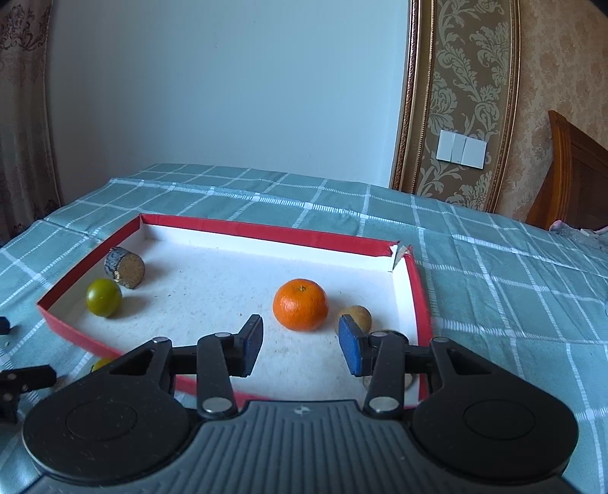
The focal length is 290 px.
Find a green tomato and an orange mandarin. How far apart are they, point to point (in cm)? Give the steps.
Green tomato: at (103, 297), depth ≈ 19.9 cm
Orange mandarin: at (300, 304), depth ≈ 21.1 cm
Gap in the image plane ≈ 16.8 cm
Depth gap = 21.1 − 19.9 = 1.2 cm
Straight-line distance = √(gap in the image plane² + depth gap²) = √(16.8² + 1.2²) = 16.8 cm
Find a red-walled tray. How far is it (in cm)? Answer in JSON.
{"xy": [243, 229], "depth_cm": 31.3}
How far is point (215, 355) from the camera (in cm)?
7.9
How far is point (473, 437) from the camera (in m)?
0.04
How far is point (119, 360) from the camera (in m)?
0.07
